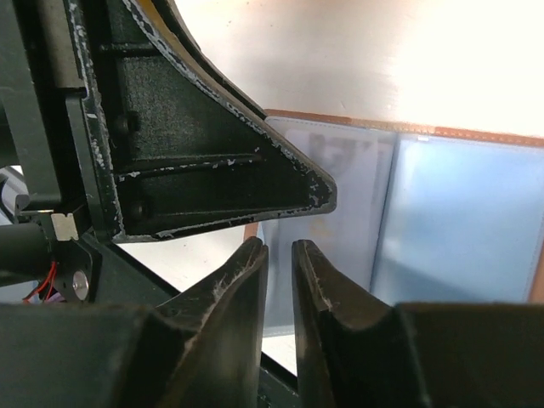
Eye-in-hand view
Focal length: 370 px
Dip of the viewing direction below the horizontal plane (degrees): 51
